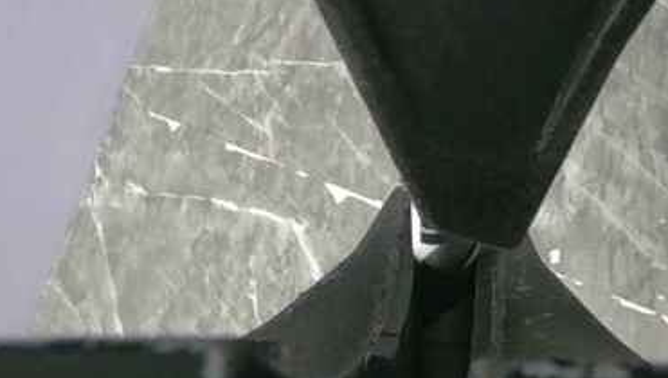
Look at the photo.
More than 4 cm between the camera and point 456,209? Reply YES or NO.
YES

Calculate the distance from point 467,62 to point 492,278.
3.0 cm

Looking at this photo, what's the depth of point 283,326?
8.7 cm

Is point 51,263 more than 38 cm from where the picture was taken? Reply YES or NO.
YES

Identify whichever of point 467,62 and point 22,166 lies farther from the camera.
point 22,166

